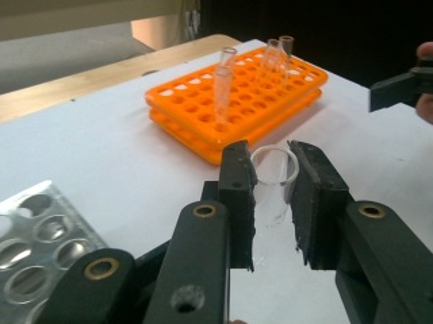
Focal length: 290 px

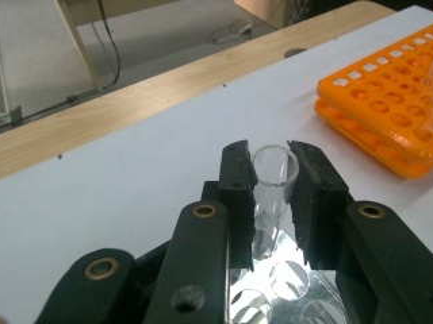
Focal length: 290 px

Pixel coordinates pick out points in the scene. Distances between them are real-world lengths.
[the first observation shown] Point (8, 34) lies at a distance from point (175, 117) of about 1376 millimetres.
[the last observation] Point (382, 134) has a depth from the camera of 238 millimetres.
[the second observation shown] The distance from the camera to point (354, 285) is 70 millimetres.
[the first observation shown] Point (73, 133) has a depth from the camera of 358 millimetres.
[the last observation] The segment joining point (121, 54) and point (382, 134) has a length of 1753 millimetres.
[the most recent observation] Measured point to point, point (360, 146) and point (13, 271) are 307 millimetres apart.
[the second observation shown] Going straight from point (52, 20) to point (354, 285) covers 2650 millimetres.
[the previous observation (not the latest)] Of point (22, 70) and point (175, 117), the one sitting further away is point (22, 70).
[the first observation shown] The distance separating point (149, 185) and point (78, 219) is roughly 121 millimetres.
